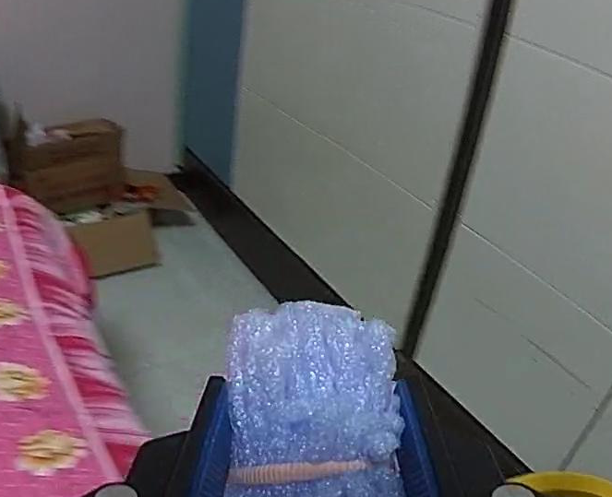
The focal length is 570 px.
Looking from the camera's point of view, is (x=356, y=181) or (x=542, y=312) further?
(x=356, y=181)

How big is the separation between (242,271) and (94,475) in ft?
4.08

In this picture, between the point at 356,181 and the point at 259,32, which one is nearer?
the point at 356,181

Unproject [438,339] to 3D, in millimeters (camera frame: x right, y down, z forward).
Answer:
(239, 166, 1001)

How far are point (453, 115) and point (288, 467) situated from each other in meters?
0.84

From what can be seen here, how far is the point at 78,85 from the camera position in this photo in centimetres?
157.4

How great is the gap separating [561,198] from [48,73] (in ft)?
4.69

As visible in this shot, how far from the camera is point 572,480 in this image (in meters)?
0.45

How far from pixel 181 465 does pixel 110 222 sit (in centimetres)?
147.1

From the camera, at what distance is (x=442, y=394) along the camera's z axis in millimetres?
1022

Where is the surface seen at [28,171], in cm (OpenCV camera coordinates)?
(-71.4, -19.6, 132.7)

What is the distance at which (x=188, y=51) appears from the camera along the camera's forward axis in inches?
65.58

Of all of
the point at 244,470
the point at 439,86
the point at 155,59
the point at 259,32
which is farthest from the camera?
the point at 155,59

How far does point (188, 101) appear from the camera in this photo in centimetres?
174.3

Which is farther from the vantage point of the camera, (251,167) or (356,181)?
(251,167)

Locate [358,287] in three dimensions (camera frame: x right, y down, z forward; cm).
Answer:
(10.9, 8.1, 117.8)

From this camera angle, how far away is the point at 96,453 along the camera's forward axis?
15.53 inches

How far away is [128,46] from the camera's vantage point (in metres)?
1.59

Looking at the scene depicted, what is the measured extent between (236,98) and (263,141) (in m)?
0.17

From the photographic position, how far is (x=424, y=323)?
40.50 inches

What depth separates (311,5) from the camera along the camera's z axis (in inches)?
43.46

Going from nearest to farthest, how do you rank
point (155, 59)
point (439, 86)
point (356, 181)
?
point (439, 86) → point (356, 181) → point (155, 59)

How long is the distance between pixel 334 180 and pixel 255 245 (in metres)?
0.44
